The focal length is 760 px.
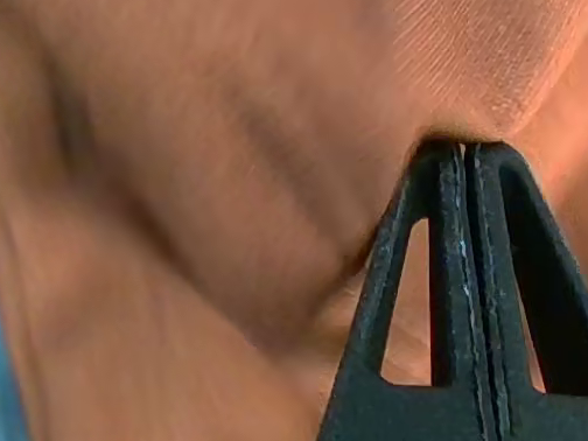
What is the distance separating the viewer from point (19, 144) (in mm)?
146

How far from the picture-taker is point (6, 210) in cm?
14.9

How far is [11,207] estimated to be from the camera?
0.488 ft

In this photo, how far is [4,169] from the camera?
0.147 metres

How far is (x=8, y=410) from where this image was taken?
161 mm

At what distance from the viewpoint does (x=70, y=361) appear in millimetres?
157

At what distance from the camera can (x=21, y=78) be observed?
5.72 inches

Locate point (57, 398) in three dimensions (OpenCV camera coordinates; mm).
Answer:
(-45, 34, 158)

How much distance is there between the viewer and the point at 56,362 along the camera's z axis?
0.513ft

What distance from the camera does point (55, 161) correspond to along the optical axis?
149 mm
